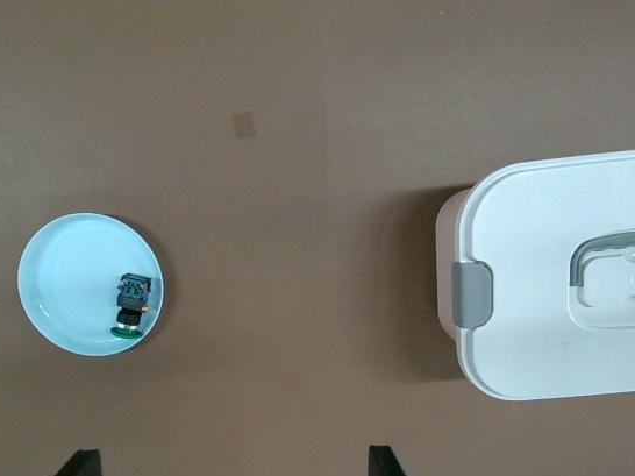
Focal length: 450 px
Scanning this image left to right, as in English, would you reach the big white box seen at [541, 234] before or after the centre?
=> after
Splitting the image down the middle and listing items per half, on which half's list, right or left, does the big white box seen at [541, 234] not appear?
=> left
